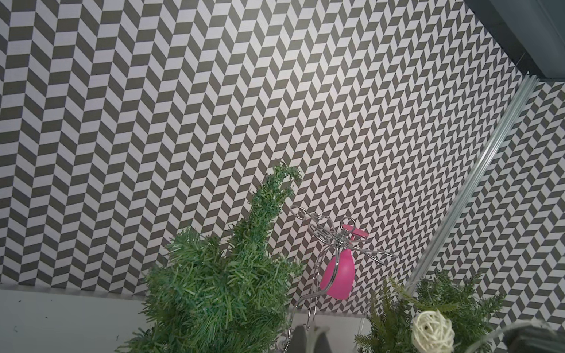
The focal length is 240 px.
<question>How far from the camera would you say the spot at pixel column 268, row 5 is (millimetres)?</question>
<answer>495 millimetres</answer>
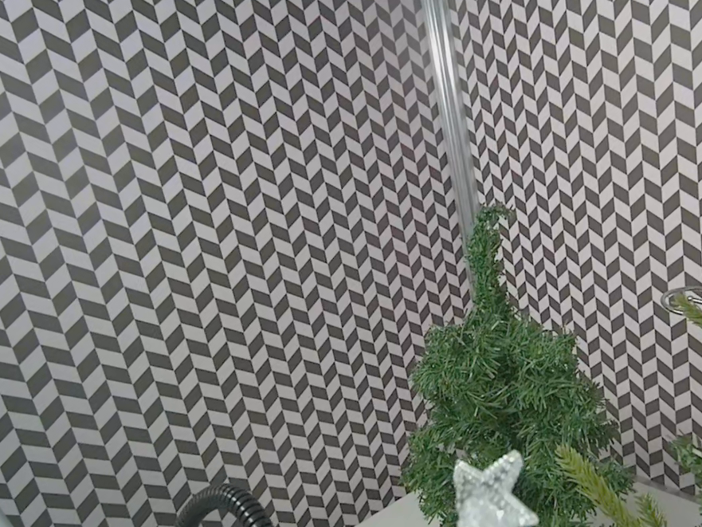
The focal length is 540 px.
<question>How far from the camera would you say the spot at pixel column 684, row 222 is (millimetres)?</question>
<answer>596 millimetres</answer>
